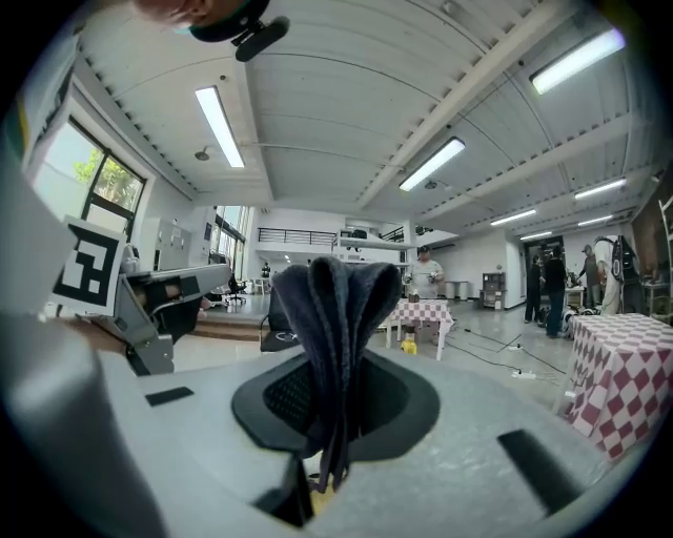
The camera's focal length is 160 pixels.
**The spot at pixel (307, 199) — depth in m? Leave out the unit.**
3.3

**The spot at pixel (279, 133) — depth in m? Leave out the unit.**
1.6

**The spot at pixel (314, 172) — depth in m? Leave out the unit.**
2.5

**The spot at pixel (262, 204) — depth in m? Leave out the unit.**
3.1

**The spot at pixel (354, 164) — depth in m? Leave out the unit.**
2.3

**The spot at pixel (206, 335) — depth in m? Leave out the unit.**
2.1

